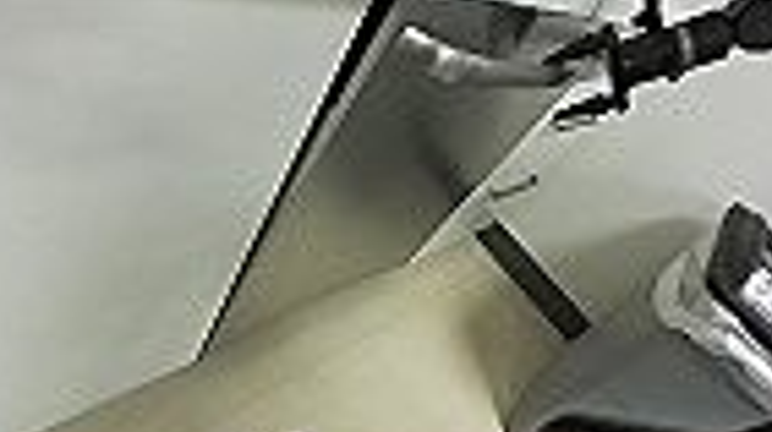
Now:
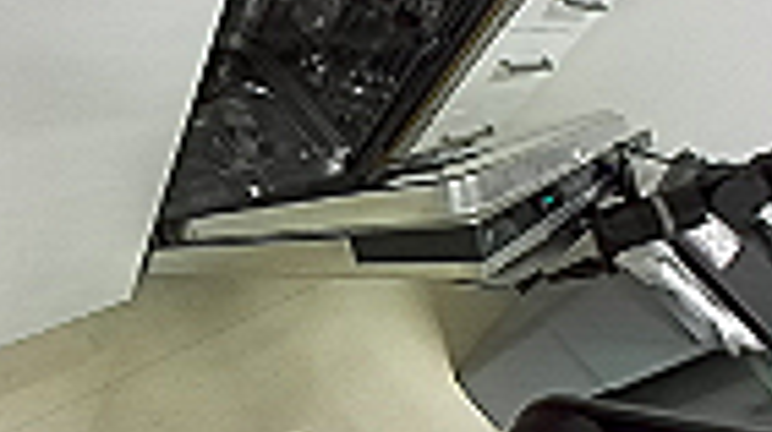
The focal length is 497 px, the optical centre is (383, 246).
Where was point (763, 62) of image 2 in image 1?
out of view
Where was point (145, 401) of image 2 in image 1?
out of view
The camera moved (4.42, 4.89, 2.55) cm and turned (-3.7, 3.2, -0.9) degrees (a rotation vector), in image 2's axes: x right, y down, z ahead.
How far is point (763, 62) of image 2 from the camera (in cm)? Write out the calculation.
Match in image 1: out of view, so can't triangulate
Depth ≈ 112.3 cm
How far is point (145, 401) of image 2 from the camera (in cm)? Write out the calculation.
Match in image 1: out of view, so can't triangulate
Depth ≈ 88.8 cm
